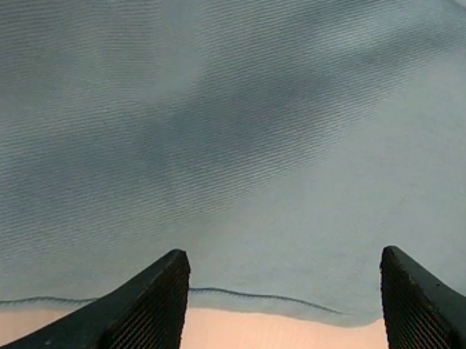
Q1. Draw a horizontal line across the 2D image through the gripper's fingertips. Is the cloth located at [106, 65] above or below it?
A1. Above.

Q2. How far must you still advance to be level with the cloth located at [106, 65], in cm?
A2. 7.6 cm.

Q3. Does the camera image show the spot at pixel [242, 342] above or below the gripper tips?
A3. Below.

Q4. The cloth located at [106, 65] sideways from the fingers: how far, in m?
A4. 0.061 m to the left.

